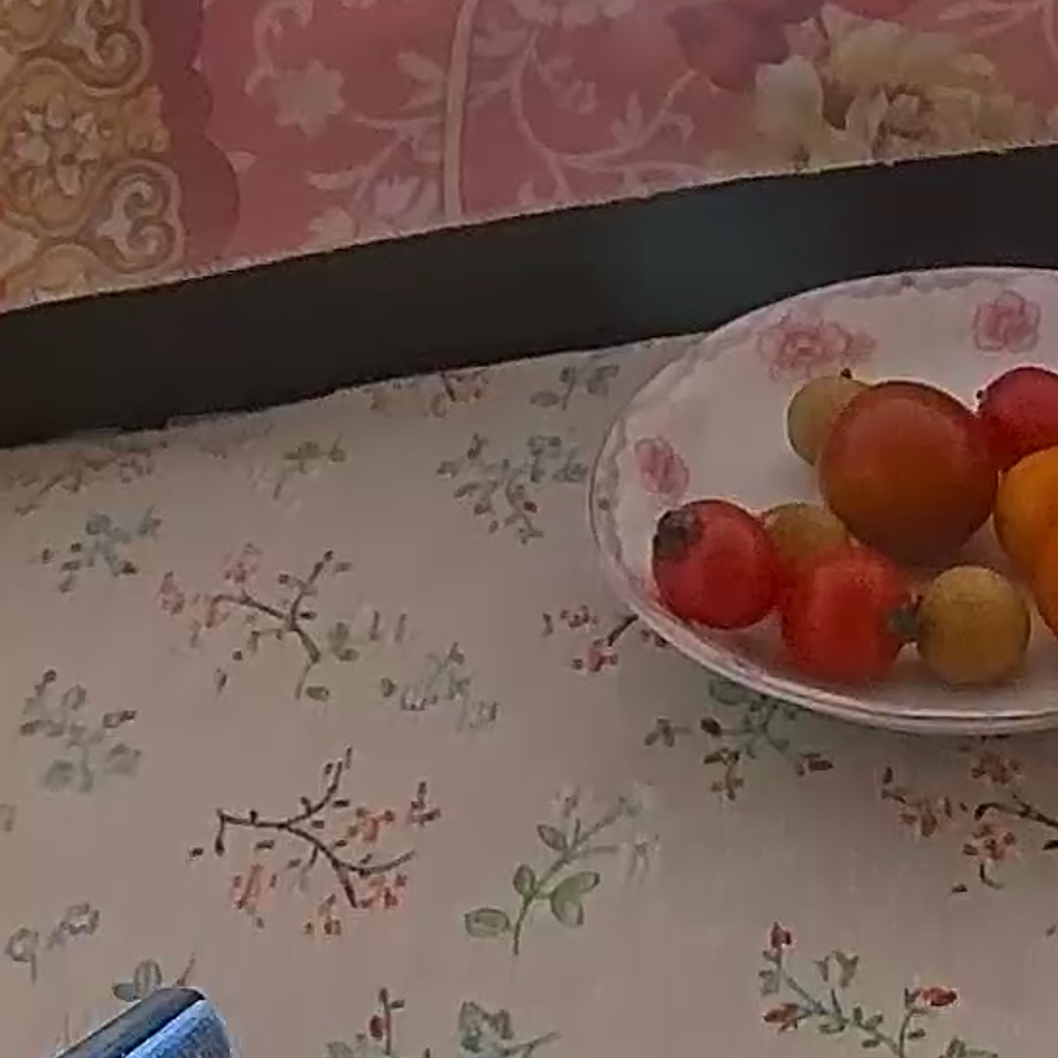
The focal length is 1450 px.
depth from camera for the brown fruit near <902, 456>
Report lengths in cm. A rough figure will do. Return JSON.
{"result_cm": 33}

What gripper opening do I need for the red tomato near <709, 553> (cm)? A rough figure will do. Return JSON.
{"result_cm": 3}

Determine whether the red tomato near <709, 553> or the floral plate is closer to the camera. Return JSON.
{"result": "red tomato"}

